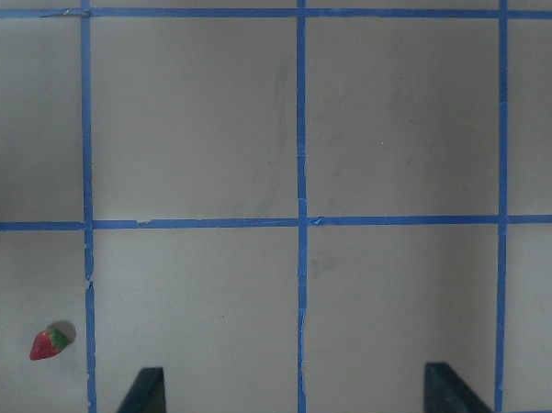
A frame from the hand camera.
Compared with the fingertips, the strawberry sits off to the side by 24.5 cm left.
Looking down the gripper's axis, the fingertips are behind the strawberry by 29.6 cm.
